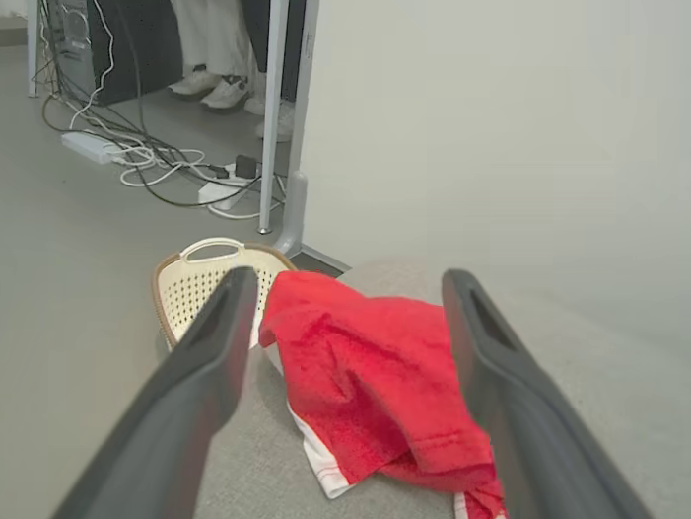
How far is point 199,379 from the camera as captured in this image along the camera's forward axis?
0.249ft

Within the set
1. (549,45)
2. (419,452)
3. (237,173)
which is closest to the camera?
(419,452)

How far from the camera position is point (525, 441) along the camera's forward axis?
0.066 metres

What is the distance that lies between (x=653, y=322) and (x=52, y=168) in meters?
1.598

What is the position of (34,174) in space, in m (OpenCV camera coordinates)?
(-0.916, -0.253, 1.430)

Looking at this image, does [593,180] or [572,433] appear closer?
[572,433]

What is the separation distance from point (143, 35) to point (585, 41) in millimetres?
1811

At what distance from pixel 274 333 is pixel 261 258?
577 mm

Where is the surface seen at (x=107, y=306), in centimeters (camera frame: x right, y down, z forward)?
(-48.8, 9.6, 100.5)

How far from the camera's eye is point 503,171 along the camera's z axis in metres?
0.780

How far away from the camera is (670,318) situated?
72.0 cm

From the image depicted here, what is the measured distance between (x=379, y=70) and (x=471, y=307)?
816 millimetres

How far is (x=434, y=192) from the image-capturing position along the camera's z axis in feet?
2.846

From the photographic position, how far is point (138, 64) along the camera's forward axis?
193.2 centimetres

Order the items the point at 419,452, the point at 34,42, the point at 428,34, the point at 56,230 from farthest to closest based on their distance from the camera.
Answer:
the point at 34,42 > the point at 56,230 > the point at 428,34 > the point at 419,452

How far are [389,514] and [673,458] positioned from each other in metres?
0.225

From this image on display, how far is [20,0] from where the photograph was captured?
251.3cm

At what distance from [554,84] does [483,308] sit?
70.7 centimetres

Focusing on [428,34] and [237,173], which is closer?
[428,34]

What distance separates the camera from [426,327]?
0.322m

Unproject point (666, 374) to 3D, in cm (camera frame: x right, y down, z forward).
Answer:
(29.8, 10.7, 43.5)

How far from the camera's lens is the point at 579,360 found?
43.6 cm

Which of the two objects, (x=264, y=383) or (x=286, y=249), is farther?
(x=286, y=249)
